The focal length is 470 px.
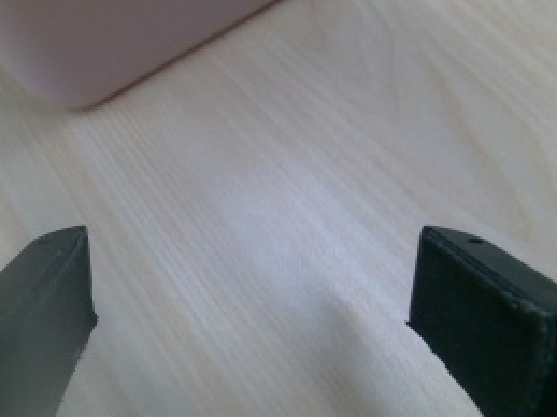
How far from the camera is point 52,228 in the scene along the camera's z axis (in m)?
0.153

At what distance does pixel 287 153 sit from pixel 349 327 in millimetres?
62

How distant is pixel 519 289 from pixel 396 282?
7.5 centimetres

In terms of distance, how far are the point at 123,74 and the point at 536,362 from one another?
145mm

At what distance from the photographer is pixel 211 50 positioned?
17.7 cm

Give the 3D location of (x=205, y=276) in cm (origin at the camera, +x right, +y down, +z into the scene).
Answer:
(-2.4, 2.2, 15.0)

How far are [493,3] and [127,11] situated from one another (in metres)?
0.133

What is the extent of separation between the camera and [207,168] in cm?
16.2

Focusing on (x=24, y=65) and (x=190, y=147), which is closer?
(x=24, y=65)

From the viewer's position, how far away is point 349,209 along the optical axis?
6.28 inches

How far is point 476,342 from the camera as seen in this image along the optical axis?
0.085 meters

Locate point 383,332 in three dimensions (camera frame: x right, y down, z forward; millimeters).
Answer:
(31, 38, 147)

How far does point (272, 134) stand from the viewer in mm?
167

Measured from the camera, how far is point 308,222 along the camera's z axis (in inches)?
6.20

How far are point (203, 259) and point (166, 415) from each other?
0.163 ft

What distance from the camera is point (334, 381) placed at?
0.142 m

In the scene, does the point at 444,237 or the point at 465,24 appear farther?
the point at 465,24

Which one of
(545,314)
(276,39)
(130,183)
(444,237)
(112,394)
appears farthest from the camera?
(276,39)

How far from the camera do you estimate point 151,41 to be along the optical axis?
157 millimetres

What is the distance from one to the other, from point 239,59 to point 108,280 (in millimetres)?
94

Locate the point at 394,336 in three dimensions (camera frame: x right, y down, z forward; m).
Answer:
(0.035, 0.039, 0.147)

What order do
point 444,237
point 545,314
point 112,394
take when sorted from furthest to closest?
1. point 112,394
2. point 444,237
3. point 545,314

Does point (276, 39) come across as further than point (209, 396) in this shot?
Yes
